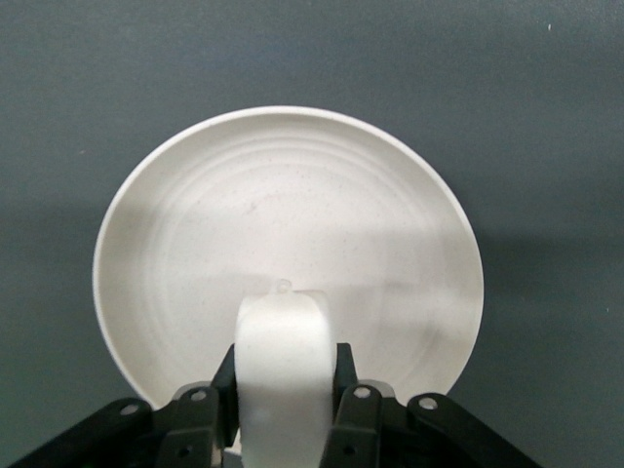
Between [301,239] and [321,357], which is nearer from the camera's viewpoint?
[321,357]

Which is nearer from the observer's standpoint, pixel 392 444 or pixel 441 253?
pixel 392 444

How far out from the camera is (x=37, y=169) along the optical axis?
206 mm

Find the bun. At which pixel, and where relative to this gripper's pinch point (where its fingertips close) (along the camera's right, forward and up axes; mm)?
(283, 375), offset (0, -36, 15)

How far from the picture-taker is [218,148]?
0.185 metres

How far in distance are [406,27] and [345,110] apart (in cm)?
4.7

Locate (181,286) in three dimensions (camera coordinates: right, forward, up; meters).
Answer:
(-0.076, 0.216, -0.027)

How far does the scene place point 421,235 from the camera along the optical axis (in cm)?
19.9

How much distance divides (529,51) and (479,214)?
3.23 inches

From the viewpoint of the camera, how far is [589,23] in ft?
0.576

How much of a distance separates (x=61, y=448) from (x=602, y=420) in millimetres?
294

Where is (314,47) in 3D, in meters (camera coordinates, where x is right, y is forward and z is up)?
(0.000, 0.183, 0.093)

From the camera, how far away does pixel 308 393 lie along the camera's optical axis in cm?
12.8

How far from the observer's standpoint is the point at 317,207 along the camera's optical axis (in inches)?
7.94

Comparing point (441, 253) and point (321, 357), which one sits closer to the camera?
point (321, 357)

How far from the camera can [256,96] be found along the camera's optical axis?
19.0cm

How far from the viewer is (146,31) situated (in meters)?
0.183

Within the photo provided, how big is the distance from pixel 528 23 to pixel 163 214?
202mm
